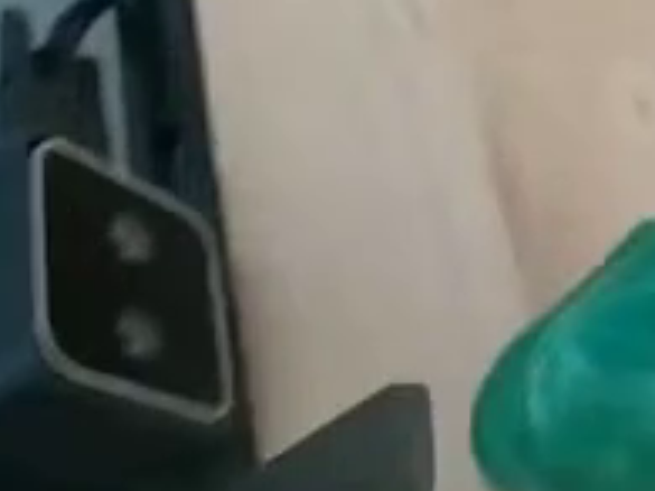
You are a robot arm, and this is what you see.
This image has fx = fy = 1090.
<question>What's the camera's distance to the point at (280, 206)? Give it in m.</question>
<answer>0.228 m.</answer>
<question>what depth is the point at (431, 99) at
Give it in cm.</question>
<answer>22.0 cm.</answer>
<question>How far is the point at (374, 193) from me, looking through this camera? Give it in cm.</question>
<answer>21.8 cm.</answer>
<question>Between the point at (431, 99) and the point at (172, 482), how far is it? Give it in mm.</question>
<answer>86 mm.</answer>
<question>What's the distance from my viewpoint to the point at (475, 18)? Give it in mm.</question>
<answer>222 mm.</answer>
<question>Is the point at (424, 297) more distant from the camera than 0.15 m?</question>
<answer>Yes.</answer>
